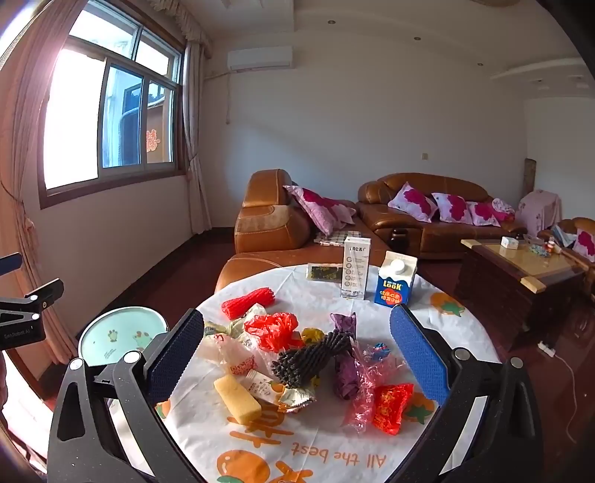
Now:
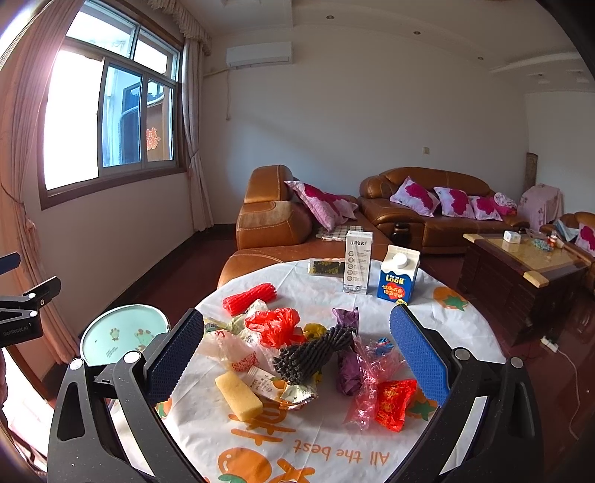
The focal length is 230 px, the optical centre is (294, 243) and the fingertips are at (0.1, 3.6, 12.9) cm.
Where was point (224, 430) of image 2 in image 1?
[222, 433]
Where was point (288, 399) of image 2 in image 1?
[286, 402]
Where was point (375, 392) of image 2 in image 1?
[372, 396]
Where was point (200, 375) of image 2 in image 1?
[198, 378]
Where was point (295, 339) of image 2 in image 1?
[293, 344]
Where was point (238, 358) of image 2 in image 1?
[237, 361]
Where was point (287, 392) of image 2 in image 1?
[285, 395]
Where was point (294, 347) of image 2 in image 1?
[293, 352]
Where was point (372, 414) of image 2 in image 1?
[369, 417]
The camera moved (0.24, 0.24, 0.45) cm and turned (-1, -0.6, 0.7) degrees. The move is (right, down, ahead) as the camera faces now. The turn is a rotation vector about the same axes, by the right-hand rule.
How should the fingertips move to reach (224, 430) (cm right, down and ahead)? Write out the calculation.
Same point in image 1: (222, 433)
Lens distortion: too large to triangulate
Depth by eye ≈ 19.1 cm
Right of the camera ≈ -8.2 cm
Down from the camera ≈ 21.7 cm
Offset = (right, down, depth) − fingertips = (-8.2, 21.7, 19.1) − (0.1, 3.6, 12.9) = (-8.3, 18.1, 6.2) cm
Is that point where the fingertips would close? no
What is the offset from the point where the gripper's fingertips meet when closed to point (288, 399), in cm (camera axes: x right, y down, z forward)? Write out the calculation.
Same point in image 1: (286, 402)
Lens distortion: too large to triangulate
Depth by eye ≈ 21.6 cm
Right of the camera ≈ -0.7 cm
Down from the camera ≈ 17.5 cm
Offset = (right, down, depth) − fingertips = (-0.7, 17.5, 21.6) − (0.1, 3.6, 12.9) = (-0.8, 13.9, 8.7) cm
Is that point where the fingertips would close? no
